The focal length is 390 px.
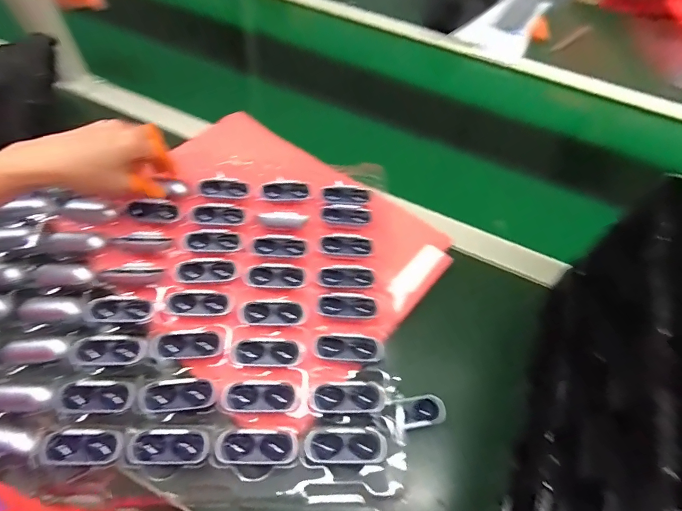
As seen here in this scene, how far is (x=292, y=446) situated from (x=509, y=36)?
2.591 ft

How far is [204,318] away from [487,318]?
32.5 centimetres

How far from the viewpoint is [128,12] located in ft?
2.390

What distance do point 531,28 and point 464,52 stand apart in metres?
0.179

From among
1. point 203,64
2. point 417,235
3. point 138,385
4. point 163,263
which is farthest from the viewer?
point 203,64

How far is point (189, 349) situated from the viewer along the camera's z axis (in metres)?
0.350

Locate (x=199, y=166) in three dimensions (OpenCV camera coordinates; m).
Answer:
(-0.167, -0.106, 0.464)

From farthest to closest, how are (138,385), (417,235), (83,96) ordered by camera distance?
(83,96)
(417,235)
(138,385)

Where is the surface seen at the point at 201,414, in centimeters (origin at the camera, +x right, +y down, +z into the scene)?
(-11.8, 13.5, 33.2)

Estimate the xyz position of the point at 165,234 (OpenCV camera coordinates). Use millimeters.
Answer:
(-184, -23, 412)

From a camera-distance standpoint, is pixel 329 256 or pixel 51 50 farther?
pixel 51 50

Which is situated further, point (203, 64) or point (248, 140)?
point (203, 64)

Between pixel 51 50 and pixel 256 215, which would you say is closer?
pixel 256 215

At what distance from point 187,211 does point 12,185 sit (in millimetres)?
146

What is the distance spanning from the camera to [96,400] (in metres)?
0.331

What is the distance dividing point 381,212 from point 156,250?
24.6 centimetres

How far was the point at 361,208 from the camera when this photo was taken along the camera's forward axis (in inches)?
17.63

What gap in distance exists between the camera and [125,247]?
1.309ft

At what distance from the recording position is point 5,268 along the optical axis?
15.26 inches

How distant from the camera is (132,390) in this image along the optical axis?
1.089ft

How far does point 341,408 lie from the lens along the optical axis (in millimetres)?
326

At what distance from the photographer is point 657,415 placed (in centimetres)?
20.5

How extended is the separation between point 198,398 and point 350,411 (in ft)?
0.422
